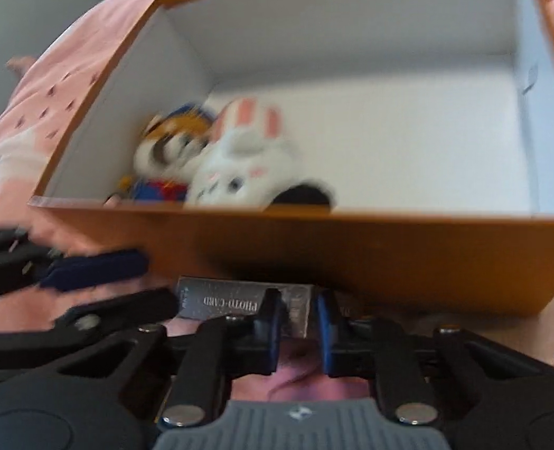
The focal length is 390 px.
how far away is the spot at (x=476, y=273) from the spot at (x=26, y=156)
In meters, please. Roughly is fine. They're about 0.41 meters apart.
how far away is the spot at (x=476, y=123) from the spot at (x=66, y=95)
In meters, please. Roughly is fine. They're about 0.47 meters apart.
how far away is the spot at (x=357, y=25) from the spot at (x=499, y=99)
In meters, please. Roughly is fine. They're about 0.12 meters apart.
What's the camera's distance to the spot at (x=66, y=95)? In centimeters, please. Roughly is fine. Around 44 centimeters.
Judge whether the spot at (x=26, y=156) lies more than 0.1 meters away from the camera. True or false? True.
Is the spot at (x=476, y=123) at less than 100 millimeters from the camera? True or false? False.
